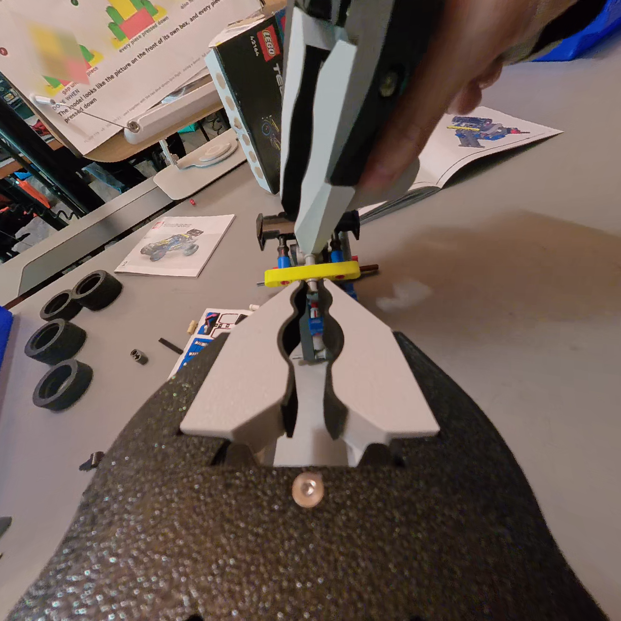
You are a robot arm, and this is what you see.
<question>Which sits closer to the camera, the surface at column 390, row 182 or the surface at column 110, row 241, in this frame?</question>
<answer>The surface at column 390, row 182</answer>
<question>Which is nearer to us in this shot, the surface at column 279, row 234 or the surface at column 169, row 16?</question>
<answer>The surface at column 279, row 234</answer>
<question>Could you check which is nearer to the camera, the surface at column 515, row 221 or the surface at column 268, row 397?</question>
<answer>The surface at column 268, row 397</answer>
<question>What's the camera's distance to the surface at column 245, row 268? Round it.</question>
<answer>0.27 m</answer>
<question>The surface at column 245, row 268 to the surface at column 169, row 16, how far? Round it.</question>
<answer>0.30 m</answer>
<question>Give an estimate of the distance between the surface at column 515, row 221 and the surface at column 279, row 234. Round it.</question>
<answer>0.19 m</answer>
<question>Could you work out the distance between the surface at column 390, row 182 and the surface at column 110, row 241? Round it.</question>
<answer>0.44 m</answer>
